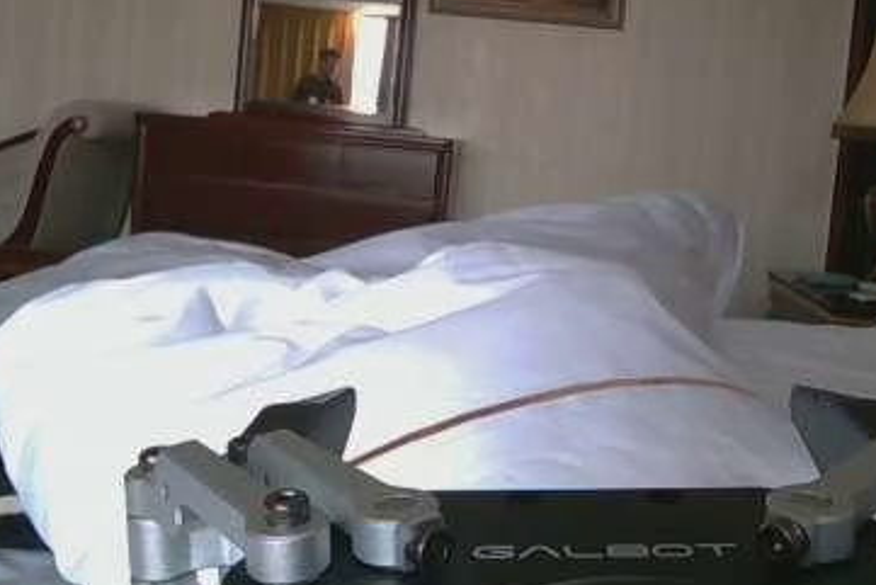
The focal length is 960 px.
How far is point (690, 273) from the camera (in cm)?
150.3
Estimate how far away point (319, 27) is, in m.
3.698
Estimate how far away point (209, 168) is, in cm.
332.8
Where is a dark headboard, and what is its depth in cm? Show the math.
Location: (302, 185)
Edges: (137, 171), (446, 197)
Size in pixels = sqrt((446 - 137)**2 + (197 - 171)**2) = 310 px
True size ~ 108.6 cm
Distance = focal length * true size / size in pixels = 960 * 108.6 / 310 = 336.3 cm
